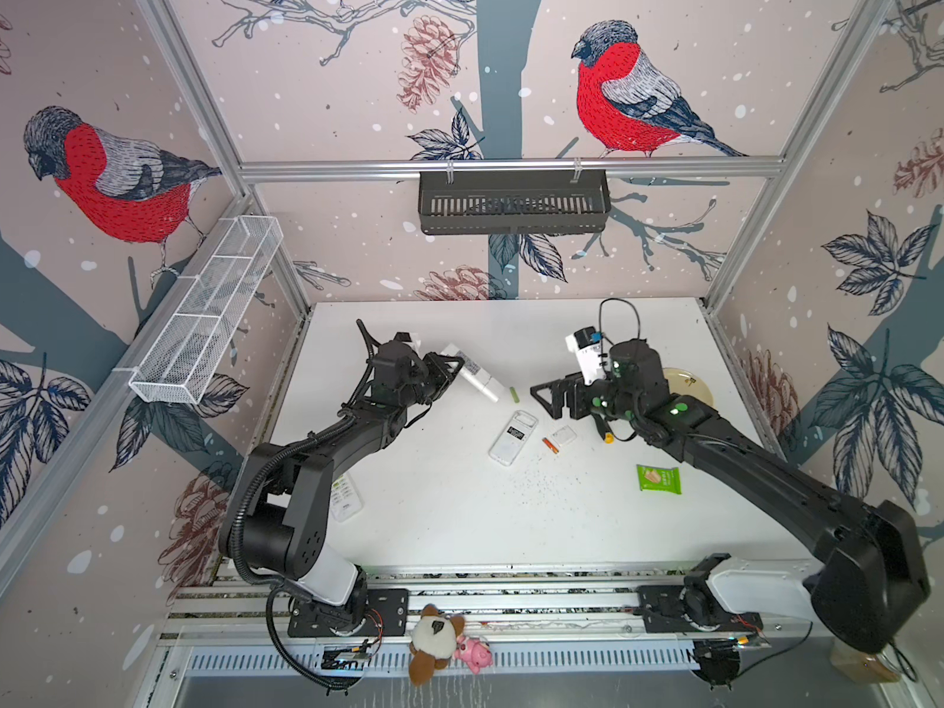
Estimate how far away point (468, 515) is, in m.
0.861
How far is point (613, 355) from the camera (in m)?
0.627
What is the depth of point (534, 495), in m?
0.882
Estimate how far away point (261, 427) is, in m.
1.041
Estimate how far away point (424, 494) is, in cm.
88.1
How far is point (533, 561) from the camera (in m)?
0.802
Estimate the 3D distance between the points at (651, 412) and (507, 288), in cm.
69.3
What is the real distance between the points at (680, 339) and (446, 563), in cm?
80.8
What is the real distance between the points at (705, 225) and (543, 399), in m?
0.691
